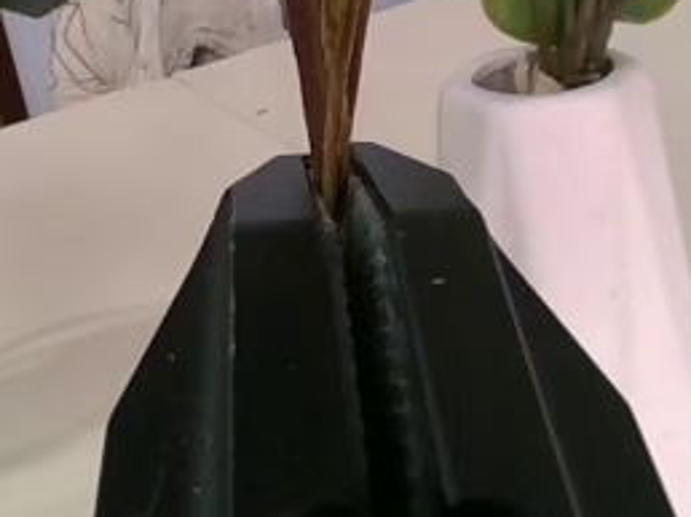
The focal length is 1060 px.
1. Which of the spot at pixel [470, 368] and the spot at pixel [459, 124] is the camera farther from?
spot at pixel [459, 124]
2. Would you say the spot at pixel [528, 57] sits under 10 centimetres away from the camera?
No
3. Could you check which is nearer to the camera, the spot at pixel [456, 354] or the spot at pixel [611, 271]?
spot at pixel [456, 354]
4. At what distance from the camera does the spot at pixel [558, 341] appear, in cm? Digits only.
7.2
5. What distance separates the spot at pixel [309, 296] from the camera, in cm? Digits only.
7.2
